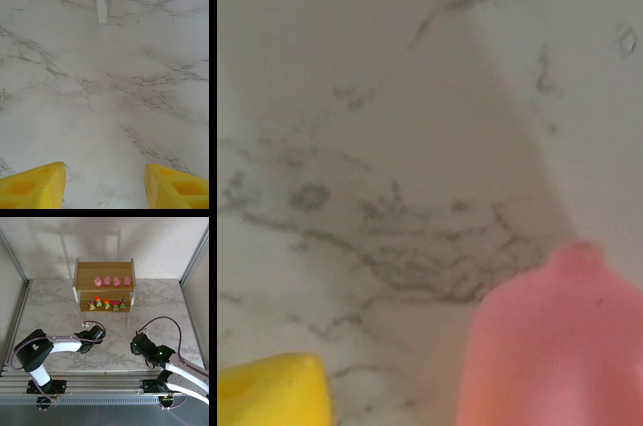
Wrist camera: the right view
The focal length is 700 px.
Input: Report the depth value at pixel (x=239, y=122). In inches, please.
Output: Somewhere near 4.5 in.
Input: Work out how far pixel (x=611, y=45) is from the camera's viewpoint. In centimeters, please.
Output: Its depth is about 11.4 cm.
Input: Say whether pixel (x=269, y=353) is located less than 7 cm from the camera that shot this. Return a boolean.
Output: false
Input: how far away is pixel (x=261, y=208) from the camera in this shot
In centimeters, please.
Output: Roughly 11.3 cm from the viewpoint.
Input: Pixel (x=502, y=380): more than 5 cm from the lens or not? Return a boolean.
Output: true
